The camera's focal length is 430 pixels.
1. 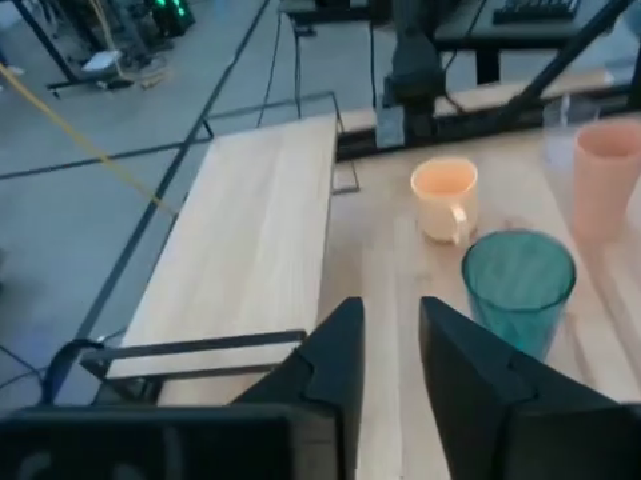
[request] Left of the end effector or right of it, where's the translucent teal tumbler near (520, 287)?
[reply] Right
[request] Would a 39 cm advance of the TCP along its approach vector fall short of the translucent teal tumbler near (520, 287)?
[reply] No
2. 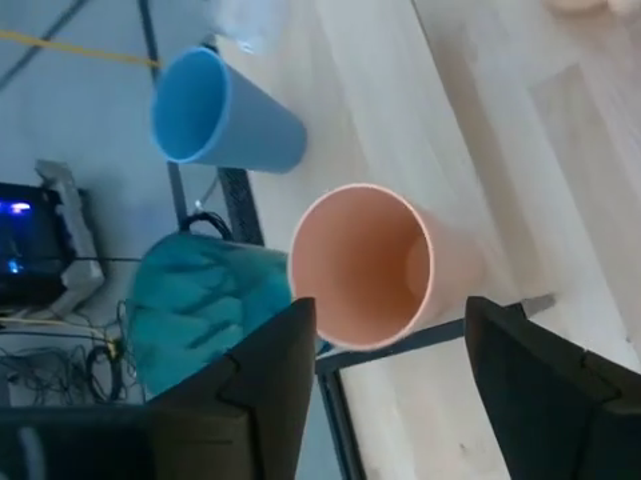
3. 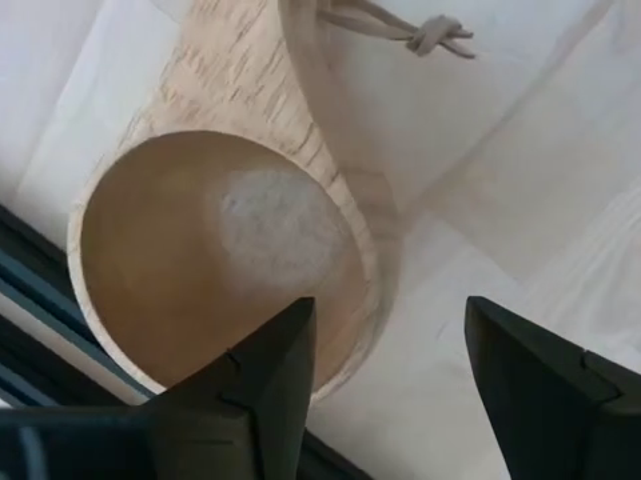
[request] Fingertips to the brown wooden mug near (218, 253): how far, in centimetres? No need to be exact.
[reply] 10 cm
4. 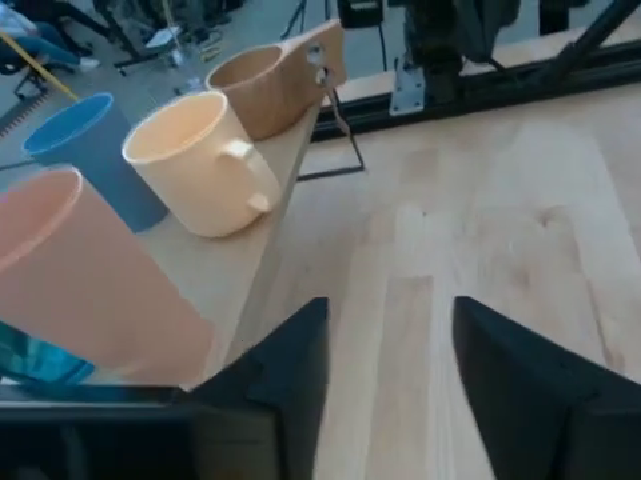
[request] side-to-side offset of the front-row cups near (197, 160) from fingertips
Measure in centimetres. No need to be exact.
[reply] 12 cm to the left
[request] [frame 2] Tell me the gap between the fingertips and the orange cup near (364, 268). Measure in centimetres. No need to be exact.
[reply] 15 cm
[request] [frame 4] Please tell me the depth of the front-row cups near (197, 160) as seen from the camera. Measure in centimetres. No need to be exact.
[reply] 30 cm
